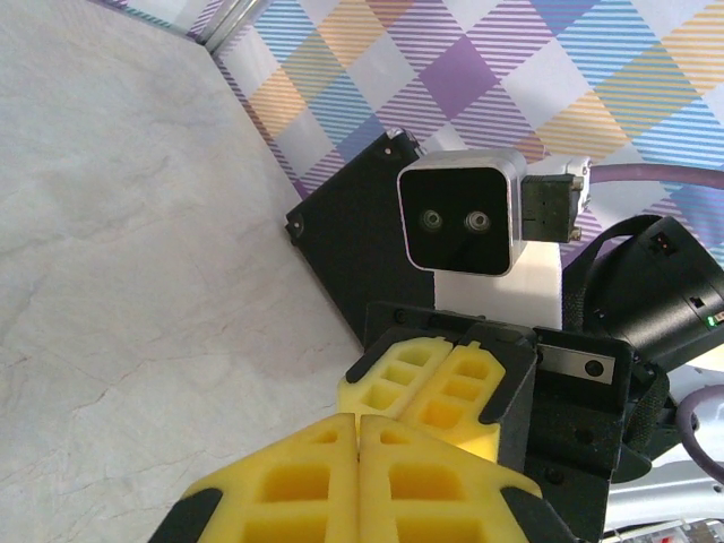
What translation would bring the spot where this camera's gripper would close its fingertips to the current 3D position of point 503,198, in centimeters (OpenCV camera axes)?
(4.9, -6.0, 5.6)

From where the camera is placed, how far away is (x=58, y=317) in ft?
1.05

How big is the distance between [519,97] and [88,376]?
2.050 ft

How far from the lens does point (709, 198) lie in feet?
1.90

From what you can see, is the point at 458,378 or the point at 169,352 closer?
the point at 458,378

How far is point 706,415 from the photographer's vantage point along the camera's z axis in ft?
0.89

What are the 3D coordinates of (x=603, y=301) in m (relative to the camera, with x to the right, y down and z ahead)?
(0.116, 0.013, 0.207)

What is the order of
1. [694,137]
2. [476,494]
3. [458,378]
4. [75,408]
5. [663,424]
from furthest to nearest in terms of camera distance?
[694,137] > [75,408] > [663,424] > [458,378] > [476,494]

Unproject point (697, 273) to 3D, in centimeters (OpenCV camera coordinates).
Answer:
(14.5, 0.0, 18.6)

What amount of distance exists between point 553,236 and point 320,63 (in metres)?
0.69

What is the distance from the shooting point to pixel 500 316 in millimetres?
175

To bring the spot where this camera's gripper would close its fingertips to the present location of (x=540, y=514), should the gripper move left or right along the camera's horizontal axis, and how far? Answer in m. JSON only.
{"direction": "right", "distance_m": 0.023}

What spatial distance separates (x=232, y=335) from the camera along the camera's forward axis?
443 millimetres

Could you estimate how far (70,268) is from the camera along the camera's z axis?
0.35 meters

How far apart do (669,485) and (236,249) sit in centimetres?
47.5

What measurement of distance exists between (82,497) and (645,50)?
752 mm

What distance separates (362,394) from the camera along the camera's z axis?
5.12 inches

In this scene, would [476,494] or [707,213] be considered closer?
[476,494]

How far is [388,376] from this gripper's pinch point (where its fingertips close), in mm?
50

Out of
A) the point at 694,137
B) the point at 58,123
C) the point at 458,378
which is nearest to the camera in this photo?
the point at 458,378

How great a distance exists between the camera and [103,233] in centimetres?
38.7

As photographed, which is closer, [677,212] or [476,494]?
[476,494]

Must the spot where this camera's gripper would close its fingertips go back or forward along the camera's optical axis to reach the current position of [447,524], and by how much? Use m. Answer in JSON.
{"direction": "back", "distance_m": 0.035}

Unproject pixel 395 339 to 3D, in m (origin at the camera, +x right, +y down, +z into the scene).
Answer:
(0.014, 0.024, 0.157)

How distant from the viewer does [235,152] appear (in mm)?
642

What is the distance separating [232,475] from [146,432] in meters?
0.30

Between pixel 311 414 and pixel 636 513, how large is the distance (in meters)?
0.30
